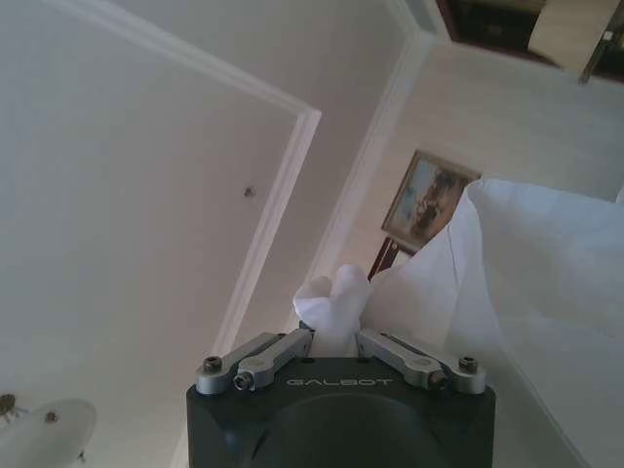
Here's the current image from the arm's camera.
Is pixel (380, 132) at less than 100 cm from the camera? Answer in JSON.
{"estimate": false}

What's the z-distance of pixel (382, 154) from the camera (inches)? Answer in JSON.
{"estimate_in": 105.6}

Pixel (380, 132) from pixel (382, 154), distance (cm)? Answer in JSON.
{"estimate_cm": 15.4}

